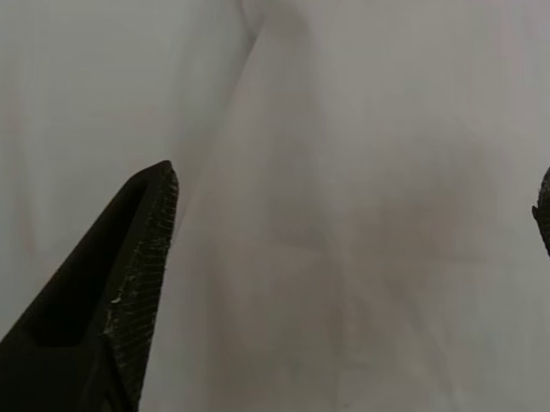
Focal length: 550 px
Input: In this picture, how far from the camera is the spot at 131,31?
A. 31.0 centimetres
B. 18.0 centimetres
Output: B. 18.0 centimetres
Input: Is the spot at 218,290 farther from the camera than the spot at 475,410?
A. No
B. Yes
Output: A. No
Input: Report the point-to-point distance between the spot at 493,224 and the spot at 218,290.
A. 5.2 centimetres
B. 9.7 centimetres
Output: B. 9.7 centimetres
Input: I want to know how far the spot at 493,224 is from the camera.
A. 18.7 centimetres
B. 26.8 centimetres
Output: A. 18.7 centimetres
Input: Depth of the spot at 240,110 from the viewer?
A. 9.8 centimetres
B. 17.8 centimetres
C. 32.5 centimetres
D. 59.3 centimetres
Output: B. 17.8 centimetres
